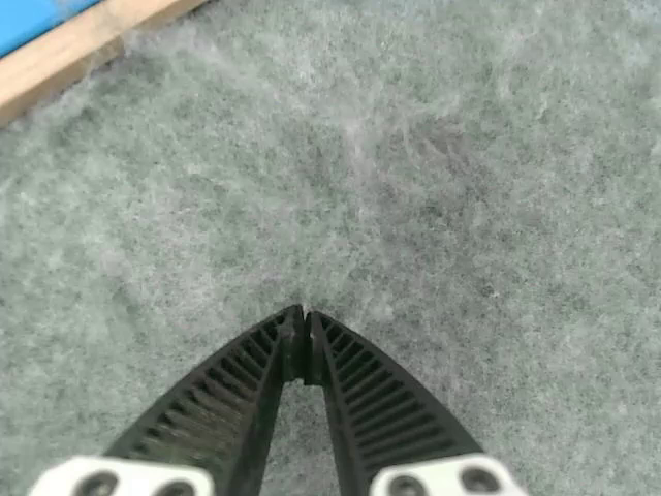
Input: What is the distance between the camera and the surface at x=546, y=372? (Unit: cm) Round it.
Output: 16 centimeters
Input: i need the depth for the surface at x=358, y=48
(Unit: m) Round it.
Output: 0.15 meters
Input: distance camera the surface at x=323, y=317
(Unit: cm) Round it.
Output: 12 centimeters
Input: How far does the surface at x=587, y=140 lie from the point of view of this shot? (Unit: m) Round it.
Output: 0.17 meters
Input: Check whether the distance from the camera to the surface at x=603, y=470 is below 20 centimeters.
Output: Yep
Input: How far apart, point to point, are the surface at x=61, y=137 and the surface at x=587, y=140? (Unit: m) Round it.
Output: 0.17 meters
